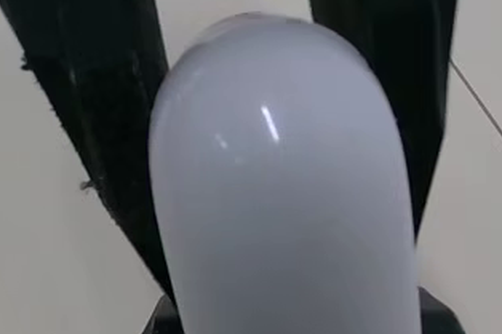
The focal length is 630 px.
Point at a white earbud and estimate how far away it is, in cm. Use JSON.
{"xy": [278, 163], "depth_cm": 5.5}
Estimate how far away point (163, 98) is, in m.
0.061
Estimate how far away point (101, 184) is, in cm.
6.9
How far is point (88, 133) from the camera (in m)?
0.065
